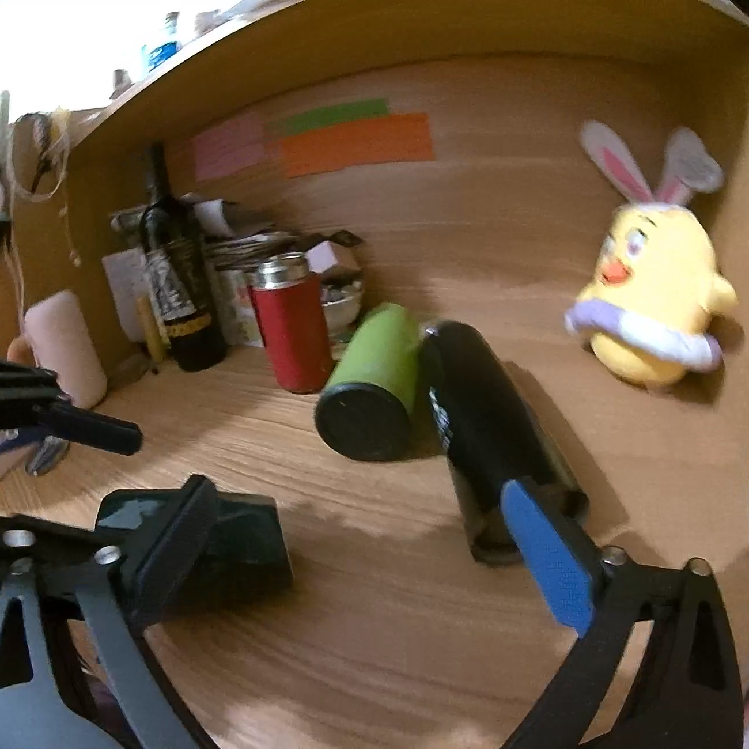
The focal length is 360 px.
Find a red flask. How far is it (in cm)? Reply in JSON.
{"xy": [286, 290], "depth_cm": 29.3}
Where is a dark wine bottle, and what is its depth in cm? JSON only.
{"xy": [171, 243], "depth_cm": 34.7}
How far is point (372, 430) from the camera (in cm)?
23.7
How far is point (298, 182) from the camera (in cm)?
44.2
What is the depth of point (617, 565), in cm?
5.9
